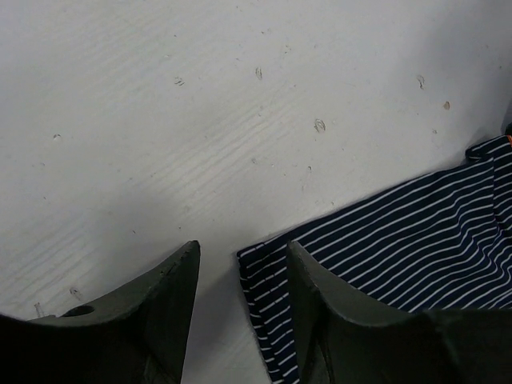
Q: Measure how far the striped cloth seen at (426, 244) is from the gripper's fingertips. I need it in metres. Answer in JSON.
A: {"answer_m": 0.124}
